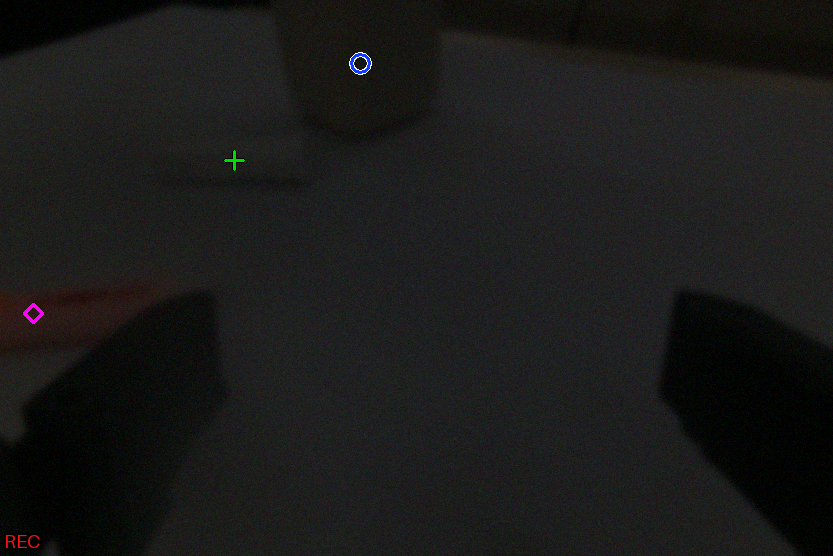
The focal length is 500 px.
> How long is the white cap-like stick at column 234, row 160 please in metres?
0.092
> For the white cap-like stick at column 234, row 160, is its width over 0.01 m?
Yes.
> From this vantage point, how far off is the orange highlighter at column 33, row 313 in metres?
0.187
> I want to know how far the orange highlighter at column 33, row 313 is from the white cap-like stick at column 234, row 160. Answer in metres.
0.127
